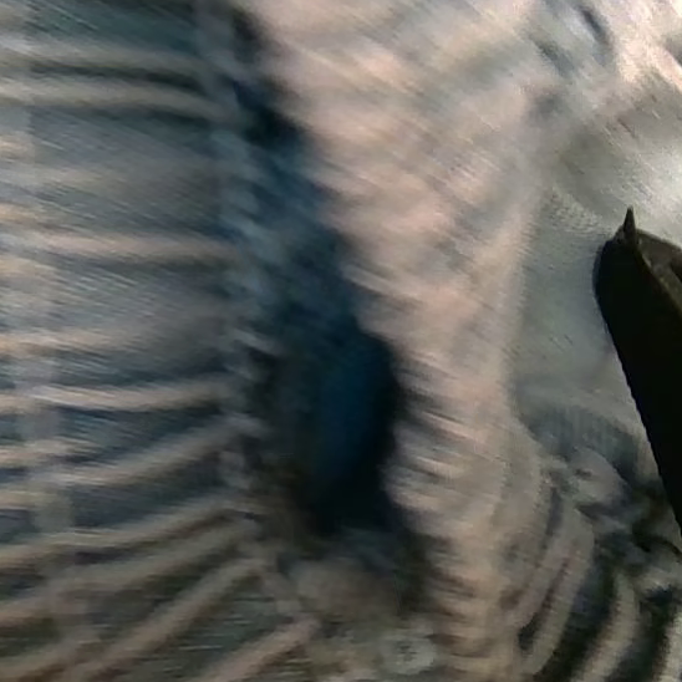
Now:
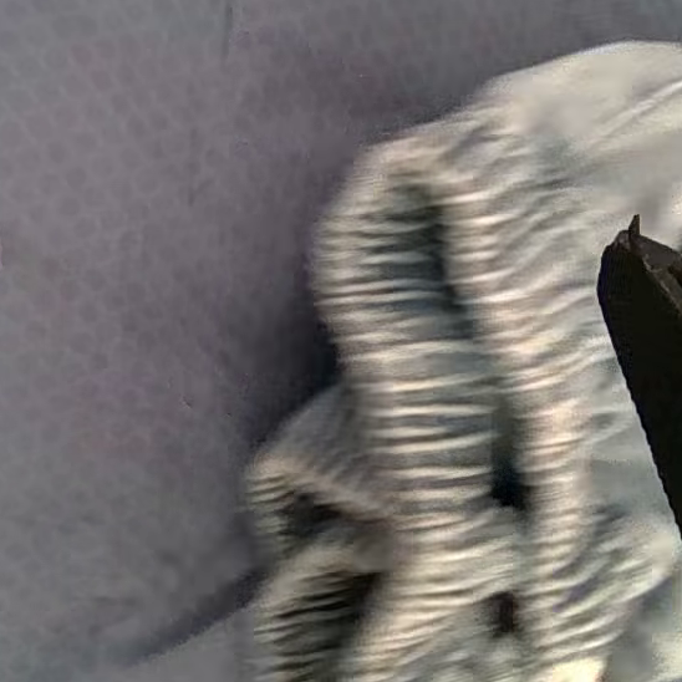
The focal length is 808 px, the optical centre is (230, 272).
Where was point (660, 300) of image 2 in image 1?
on the gripper
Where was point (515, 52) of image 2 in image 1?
out of view
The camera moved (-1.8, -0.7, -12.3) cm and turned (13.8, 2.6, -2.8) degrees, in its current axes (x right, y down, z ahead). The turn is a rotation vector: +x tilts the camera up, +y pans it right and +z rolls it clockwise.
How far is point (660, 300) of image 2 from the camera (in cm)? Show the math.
Same point in image 1: it moves with the camera, so can't triangulate
Depth ≈ 10.3 cm
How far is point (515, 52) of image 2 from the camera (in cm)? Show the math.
Same point in image 1: out of view, so can't triangulate
Depth ≈ 27.6 cm
